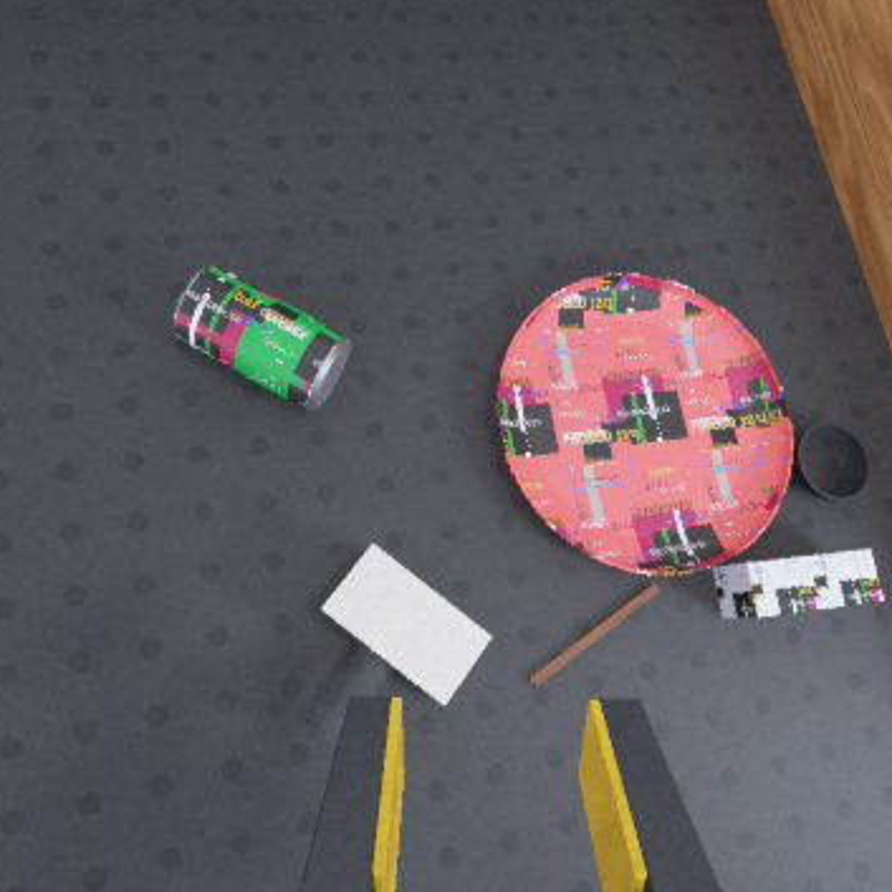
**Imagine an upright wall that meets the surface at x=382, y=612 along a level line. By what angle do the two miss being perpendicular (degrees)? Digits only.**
0

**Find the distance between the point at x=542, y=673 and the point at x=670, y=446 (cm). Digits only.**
23.6

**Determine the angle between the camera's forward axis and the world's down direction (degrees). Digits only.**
19

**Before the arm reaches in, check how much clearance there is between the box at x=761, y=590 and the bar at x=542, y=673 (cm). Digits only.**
5.7

